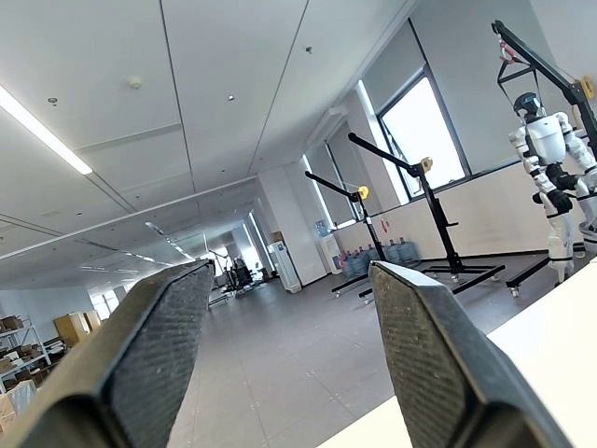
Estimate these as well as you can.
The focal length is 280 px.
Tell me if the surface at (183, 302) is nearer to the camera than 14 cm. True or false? true
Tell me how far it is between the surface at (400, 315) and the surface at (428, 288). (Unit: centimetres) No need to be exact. 1 cm
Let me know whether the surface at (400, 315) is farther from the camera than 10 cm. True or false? false
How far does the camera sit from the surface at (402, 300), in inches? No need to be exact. 3 in
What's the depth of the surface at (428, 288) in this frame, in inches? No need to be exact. 3 in
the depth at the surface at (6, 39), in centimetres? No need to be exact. 157 cm
